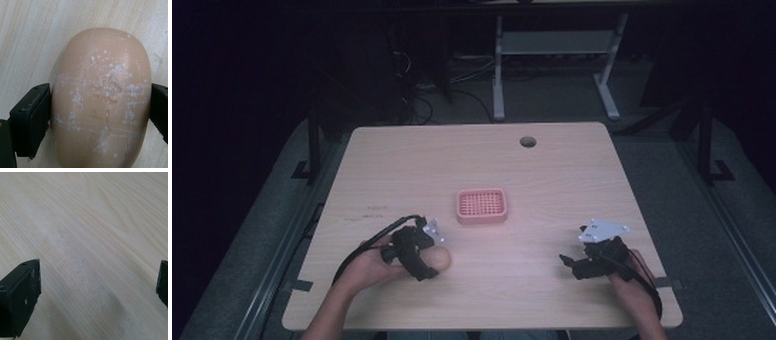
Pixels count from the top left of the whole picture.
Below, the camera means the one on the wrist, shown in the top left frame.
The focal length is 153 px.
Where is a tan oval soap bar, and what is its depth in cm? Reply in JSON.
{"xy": [102, 87], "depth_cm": 7.4}
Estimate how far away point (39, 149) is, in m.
0.11
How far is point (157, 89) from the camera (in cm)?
8.5
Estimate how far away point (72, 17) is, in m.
0.11
